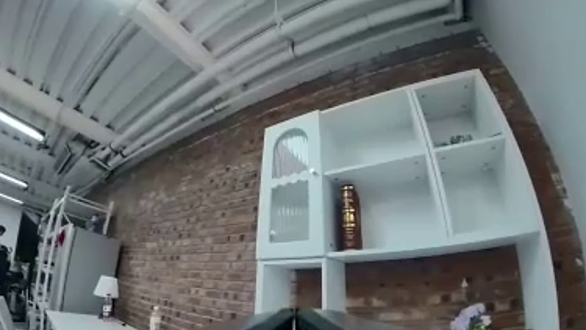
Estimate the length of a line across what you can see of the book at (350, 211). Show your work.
Real span ≈ 25.8 cm
Edges: (350, 183), (350, 249)
Apparent span = 249 − 183 = 66 px
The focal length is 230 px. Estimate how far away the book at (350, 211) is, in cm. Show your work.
Depth = focal length × real span ÷ apparent span = 230 × 25.8 ÷ 66 = 89.9 cm
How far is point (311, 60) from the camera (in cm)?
146.3
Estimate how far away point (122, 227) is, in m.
2.343
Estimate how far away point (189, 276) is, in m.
1.542
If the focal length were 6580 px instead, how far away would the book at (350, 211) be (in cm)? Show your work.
Depth = focal length × real span ÷ apparent span = 6580 × 25.8 ÷ 66 = 2572.2 cm
